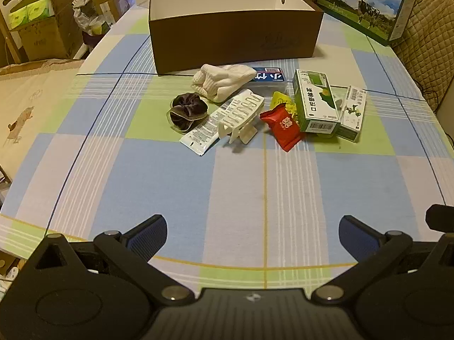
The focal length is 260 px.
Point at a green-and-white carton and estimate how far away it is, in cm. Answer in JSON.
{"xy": [315, 101], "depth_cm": 38.4}
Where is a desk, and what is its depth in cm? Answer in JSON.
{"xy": [260, 205], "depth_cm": 32.6}
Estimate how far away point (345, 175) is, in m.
0.365
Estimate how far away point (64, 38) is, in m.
0.930
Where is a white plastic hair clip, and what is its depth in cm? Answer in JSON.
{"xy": [241, 119], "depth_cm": 35.9}
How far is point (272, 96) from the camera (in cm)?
46.4
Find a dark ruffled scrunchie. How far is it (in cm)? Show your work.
Location: (186, 110)
Endpoints: (170, 123), (202, 100)
Apparent size = sqrt((202 - 170)^2 + (123 - 100)^2) = 39 px
Actual size ≈ 6.0 cm
Depth = focal length * actual size / apparent size = 260 * 6.0 / 39 = 40.0 cm
